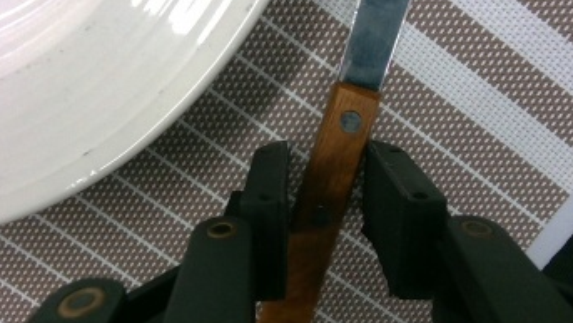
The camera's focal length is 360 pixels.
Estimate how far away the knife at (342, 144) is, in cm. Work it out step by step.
Real size ≈ 1.2 cm
Opposite edges: (316, 137), (363, 151)
Size in pixels = √((363 - 316)² + (151 - 137)²) = 49 px
Distance = focal length × real size / size in pixels = 360 × 1.2 / 49 = 8.8 cm
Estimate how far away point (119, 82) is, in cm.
7.9
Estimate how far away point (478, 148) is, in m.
0.11
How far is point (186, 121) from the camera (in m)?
0.11
